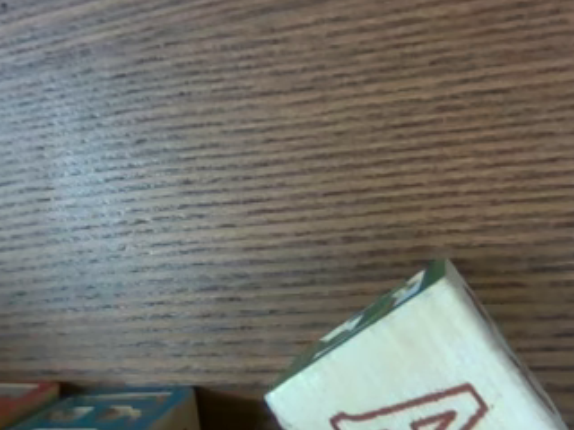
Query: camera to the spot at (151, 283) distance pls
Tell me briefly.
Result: The spot at (151, 283) is at a depth of 4.5in.
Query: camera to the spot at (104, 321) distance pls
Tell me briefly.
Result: The spot at (104, 321) is at a depth of 4.6in.
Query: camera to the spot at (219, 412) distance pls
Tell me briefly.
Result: The spot at (219, 412) is at a depth of 4.4in.
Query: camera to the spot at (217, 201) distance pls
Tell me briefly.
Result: The spot at (217, 201) is at a depth of 4.4in.
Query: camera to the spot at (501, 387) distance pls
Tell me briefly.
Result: The spot at (501, 387) is at a depth of 2.8in.
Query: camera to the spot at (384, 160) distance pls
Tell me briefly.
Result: The spot at (384, 160) is at a depth of 4.1in.
